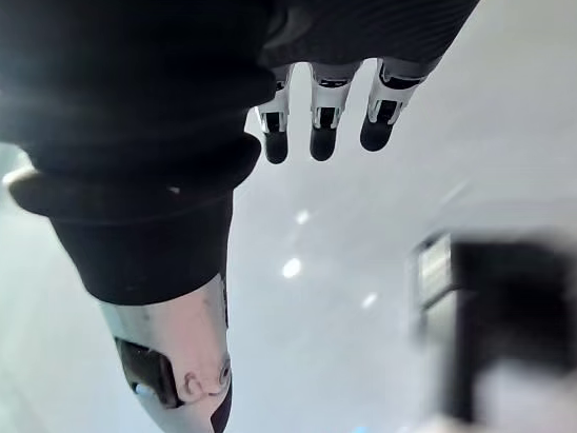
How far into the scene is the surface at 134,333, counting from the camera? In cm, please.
That's 6.0 cm.

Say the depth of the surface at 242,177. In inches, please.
That's 2.4 in.

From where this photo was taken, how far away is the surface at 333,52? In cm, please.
I'd say 6.7 cm.

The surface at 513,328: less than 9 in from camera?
Yes

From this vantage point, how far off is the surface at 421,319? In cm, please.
Looks like 15.7 cm.

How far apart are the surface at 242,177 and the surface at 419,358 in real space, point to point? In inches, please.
I'd say 5.4 in.

